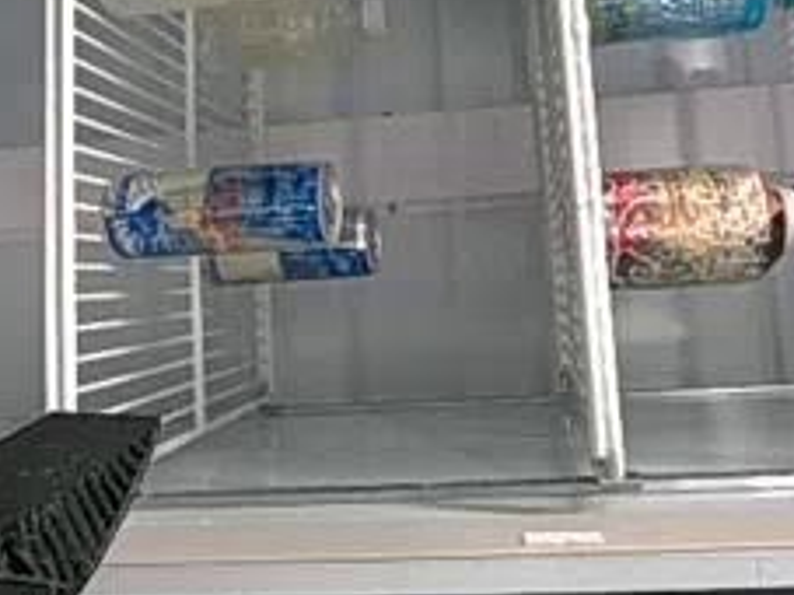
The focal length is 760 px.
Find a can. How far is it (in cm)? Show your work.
Location: (271, 201)
Edge pixels: (207, 210), (340, 202)
Size in the image = √((340 - 207)² + (210 - 202)²) = 133 px
Real size ≈ 7.8 cm
Depth = focal length × real size / size in the image = 760 × 7.8 / 133 = 44.6 cm
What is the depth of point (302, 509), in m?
0.408
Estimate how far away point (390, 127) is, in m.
0.738
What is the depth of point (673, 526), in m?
0.344
